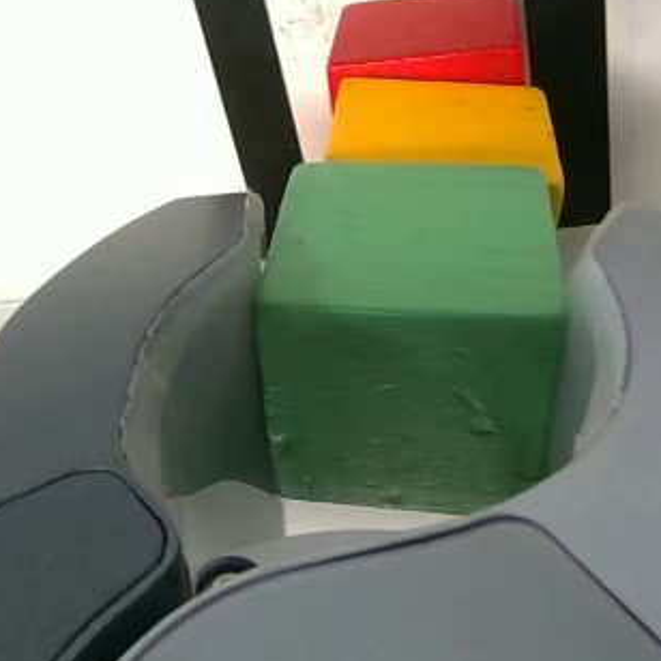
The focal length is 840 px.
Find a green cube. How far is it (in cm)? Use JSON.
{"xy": [408, 322], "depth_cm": 10.4}
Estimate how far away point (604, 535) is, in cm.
6.1
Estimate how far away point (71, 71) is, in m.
0.23
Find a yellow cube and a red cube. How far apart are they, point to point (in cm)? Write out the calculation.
Yellow cube: at (389, 119), depth ≈ 16.2 cm
Red cube: at (443, 37), depth ≈ 17.7 cm
Gap in the image plane ≈ 2.4 cm
Depth gap = 17.7 - 16.2 = 1.5 cm
Total distance = sqrt(gap in the image plane^2 + depth gap^2) = sqrt(2.4^2 + 1.5^2) = 2.8 cm
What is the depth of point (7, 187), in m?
0.26
